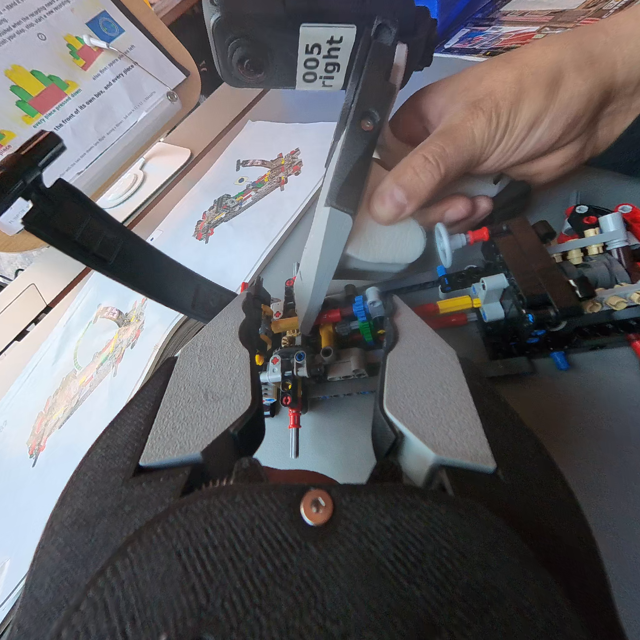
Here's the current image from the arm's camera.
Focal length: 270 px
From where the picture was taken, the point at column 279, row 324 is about 5.9 inches away.
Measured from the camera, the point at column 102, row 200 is 17.2 inches away.
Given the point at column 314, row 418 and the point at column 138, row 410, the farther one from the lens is the point at column 314, row 418.
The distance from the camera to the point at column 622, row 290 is 4.6 inches.
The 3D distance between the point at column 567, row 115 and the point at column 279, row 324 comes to 6.6 inches.
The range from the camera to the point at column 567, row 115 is 4.8 inches.
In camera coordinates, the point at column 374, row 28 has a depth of 4.9 inches.
